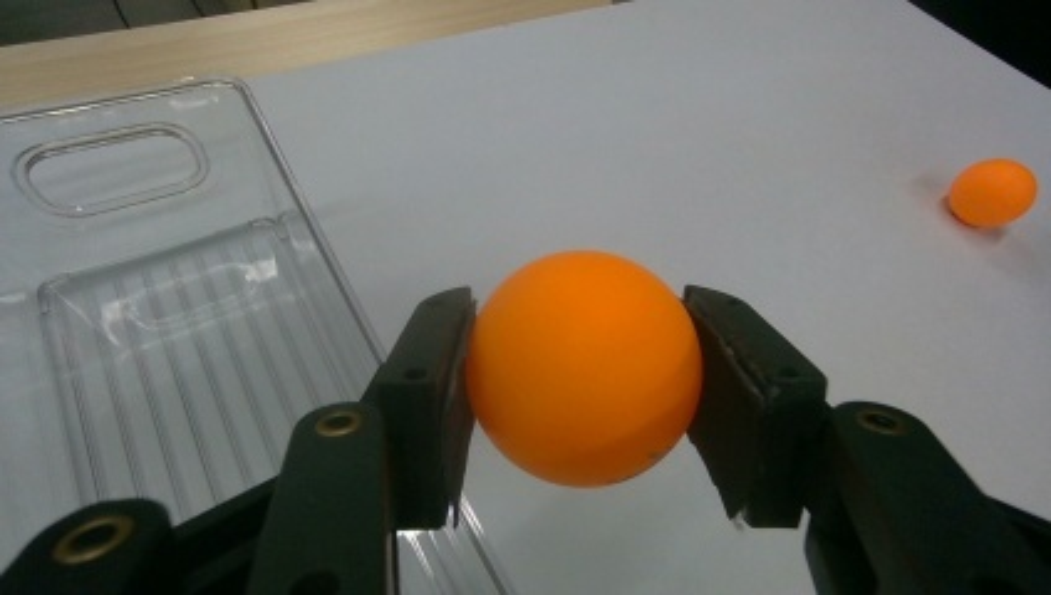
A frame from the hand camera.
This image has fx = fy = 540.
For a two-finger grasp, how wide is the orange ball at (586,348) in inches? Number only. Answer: 1.3
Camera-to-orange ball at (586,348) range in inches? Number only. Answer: 2.7
